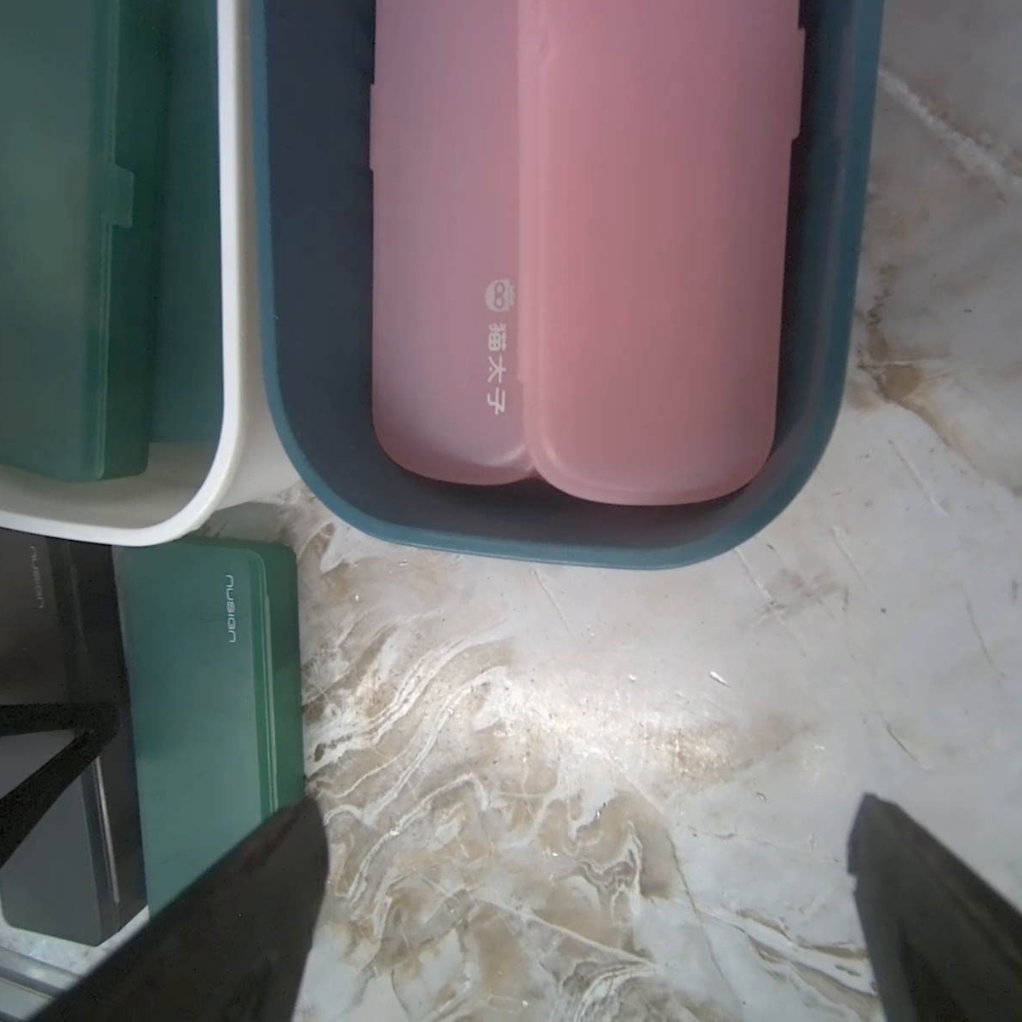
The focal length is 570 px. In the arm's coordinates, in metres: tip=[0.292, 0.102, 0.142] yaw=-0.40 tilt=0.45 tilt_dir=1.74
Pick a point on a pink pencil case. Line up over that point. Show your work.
Pink pencil case: pixel (582, 133)
Going straight down, the gripper lands at: (678, 619)
Error right in the image ≈ -0.023 m
Error up in the image ≈ 0.139 m
Image right, in the arm's axes = (cos(yaw), sin(yaw)) = (cos(-0.40), sin(-0.40)) = (0.921, -0.389)
Image up, in the arm's axes = (-sin(yaw), cos(yaw)) = (0.389, 0.921)
Move = error right × image right + error up × image up = -0.023 × (0.921, -0.389) + 0.139 × (0.389, 0.921) = (0.033, 0.137) m
New position = tip + move = (0.292, 0.102) + (0.033, 0.137) = (0.325, 0.239) m
Length of the move = √(0.033² + 0.137²) = 0.141 m
Lined up already (within 0.02 m)? 0.141 ≥ 0.02, so no
